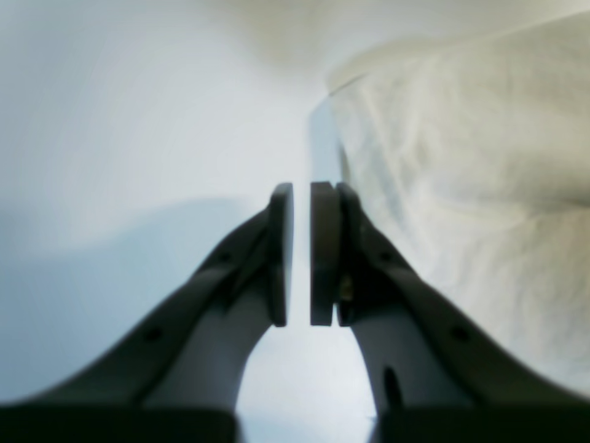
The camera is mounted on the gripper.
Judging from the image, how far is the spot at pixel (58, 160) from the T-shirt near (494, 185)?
212 millimeters

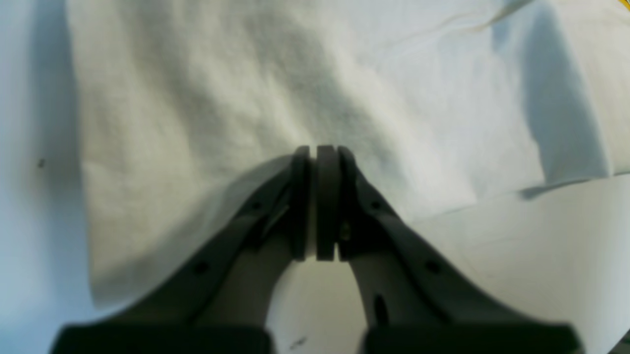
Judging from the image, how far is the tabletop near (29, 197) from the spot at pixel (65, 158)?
18 millimeters

